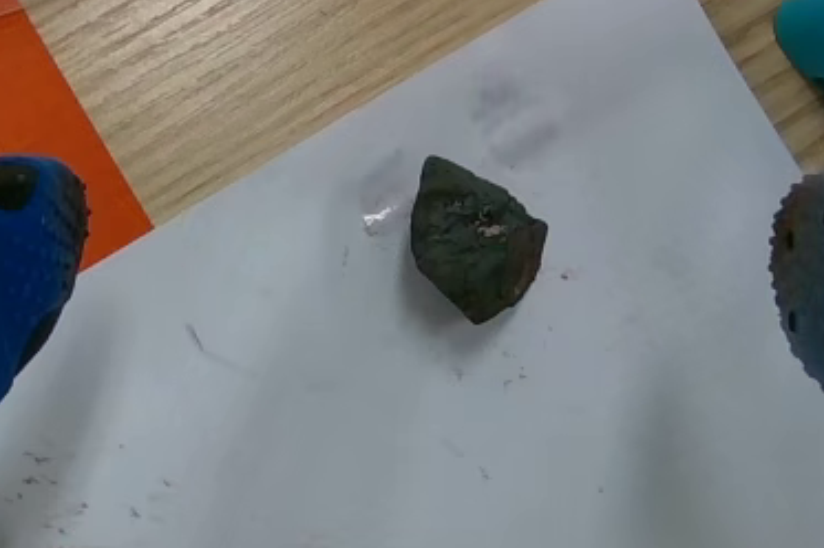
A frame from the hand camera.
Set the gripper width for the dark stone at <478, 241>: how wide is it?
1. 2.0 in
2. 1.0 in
2
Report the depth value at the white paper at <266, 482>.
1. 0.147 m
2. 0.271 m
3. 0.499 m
1
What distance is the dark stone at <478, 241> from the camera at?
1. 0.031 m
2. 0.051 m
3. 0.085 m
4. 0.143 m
4
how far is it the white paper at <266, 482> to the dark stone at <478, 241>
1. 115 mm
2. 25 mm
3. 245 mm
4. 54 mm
4
